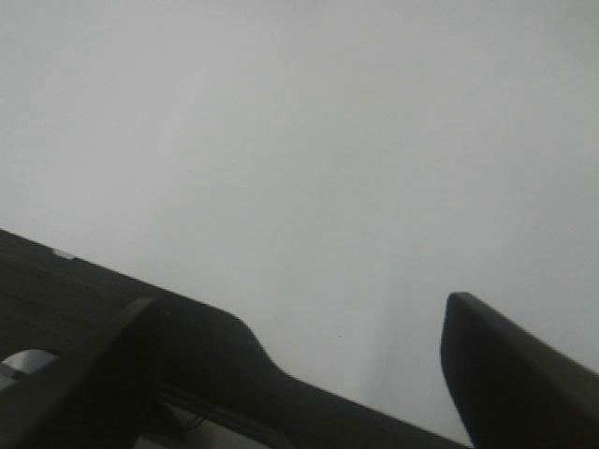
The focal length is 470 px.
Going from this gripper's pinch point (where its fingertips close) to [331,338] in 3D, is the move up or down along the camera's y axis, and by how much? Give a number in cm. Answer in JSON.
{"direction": "down", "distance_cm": 6.1}

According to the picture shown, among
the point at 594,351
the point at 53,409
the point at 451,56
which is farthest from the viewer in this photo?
the point at 451,56

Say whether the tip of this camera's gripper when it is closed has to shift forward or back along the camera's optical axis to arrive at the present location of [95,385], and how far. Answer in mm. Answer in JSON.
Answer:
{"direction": "back", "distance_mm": 36}

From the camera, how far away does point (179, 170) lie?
0.386 meters

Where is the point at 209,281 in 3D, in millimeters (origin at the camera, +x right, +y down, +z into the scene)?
(-69, 55, 356)

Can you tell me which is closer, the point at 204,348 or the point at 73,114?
the point at 204,348

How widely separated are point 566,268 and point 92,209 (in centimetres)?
36.3

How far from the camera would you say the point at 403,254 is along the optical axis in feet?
1.135

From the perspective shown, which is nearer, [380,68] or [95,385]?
[95,385]

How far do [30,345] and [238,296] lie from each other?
0.159 meters

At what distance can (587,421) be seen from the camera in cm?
6.6

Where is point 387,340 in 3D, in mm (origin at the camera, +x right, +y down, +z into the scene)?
(61, 93, 330)

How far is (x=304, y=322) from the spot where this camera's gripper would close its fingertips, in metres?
0.225

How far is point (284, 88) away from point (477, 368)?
329mm

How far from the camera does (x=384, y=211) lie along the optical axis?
1.170 feet

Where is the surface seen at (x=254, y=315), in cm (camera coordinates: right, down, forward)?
(-3.4, 7.9, 34.5)

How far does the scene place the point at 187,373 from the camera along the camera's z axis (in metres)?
0.335

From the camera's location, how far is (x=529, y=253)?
0.336 meters

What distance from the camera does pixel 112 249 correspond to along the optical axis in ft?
1.222

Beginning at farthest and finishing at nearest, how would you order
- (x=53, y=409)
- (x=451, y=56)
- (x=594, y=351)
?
(x=451, y=56), (x=594, y=351), (x=53, y=409)

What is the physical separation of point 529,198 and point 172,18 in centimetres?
34.0

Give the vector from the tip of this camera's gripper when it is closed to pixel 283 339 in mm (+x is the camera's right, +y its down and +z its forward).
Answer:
(-12, 63, 217)

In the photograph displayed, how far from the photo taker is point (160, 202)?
1.245 ft

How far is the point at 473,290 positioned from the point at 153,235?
244 millimetres

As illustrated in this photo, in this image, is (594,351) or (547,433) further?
(594,351)

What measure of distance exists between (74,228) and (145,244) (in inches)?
2.46

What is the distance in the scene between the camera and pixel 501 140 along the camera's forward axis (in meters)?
0.362
